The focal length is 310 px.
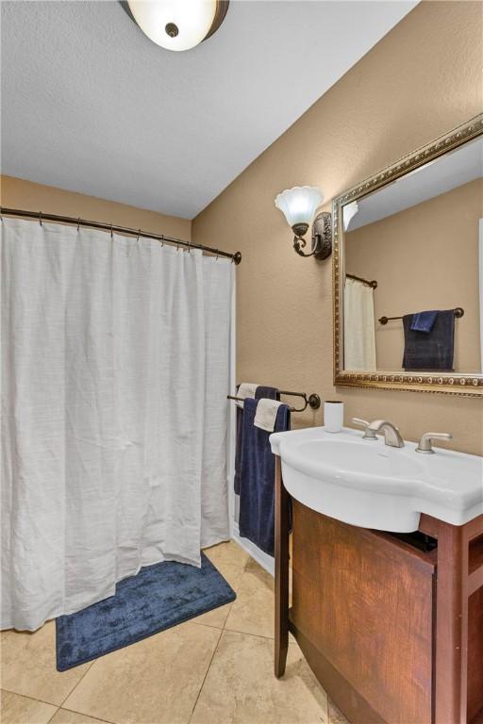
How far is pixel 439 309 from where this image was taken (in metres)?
1.01

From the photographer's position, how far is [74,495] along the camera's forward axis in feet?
4.99

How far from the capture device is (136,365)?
5.62 feet

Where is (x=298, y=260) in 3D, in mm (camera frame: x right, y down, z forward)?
(287, -510, 1580)

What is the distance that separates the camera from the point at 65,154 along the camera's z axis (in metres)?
1.81

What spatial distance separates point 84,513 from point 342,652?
1229 mm

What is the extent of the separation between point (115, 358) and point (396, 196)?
1433mm

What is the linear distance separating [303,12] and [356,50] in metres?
0.26

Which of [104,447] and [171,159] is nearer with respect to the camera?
[104,447]

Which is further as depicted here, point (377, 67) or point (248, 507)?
point (248, 507)

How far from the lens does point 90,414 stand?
155cm

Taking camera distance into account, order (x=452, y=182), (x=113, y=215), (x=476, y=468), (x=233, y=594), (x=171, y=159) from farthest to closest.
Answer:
1. (x=113, y=215)
2. (x=171, y=159)
3. (x=233, y=594)
4. (x=452, y=182)
5. (x=476, y=468)

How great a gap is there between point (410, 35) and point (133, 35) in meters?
1.00

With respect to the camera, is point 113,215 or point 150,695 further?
point 113,215

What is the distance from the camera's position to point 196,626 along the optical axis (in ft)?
4.53

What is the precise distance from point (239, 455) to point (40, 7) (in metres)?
2.07

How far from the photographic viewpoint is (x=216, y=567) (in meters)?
1.77

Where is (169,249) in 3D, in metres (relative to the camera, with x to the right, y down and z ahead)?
(-0.41, -0.64, 1.77)

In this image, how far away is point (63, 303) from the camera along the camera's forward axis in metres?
1.49

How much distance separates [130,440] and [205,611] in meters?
0.89

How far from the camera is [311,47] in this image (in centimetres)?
122

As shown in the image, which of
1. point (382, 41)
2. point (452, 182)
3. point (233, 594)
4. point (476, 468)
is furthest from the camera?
point (233, 594)

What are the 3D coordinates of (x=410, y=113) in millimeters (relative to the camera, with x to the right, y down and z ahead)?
(589, -864, 1092)
